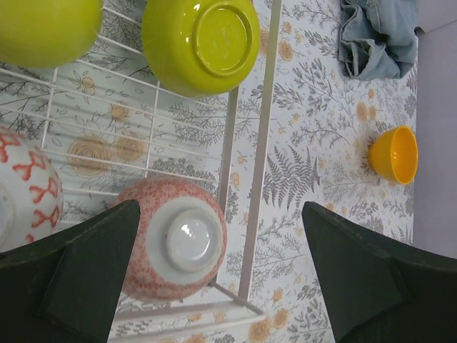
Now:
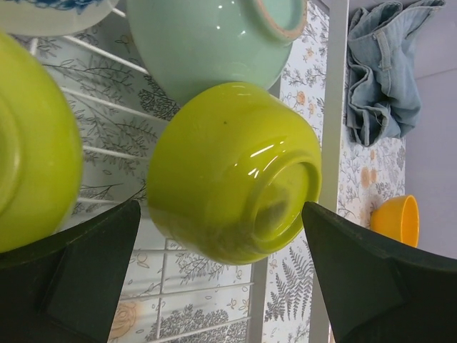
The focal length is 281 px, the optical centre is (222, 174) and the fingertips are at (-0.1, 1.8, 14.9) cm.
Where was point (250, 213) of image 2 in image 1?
[195, 35]
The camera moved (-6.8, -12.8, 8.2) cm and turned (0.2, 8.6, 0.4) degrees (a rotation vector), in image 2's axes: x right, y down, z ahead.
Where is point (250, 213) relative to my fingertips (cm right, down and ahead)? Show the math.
Match in image 1: (195, 35)
Lens distortion: small
Without the rotation = (195, 35) rotated by (-0.2, -8.6, -0.4) degrees = (151, 33)
Disparity in y = 33 - 213 = -180 px
Pixels from centre = 33 - 174 = -141 px
Depth = (focal length × move down - pixels from centre × move ahead) / disparity = (281 × (-12.8) - (-141) × 8.2) / (-180) = (-3596.8 - (-1156.2)) / (-180) = -2440.6 / (-180) = 13.6 cm
Right of the camera = (x - centre x) × depth / focal length = (250 - 222) × 13.6 / 281 = 1.4 cm
Down from the camera = (y - centre y) × depth / focal length = (213 - 174) × 13.6 / 281 = 1.9 cm
From the fingertips = (right, down, depth) - fingertips = (1.4, 1.9, 13.6) - (-0.1, 1.8, 14.9) = (1.5, 0.1, -1.3) cm
Between the fingers? yes
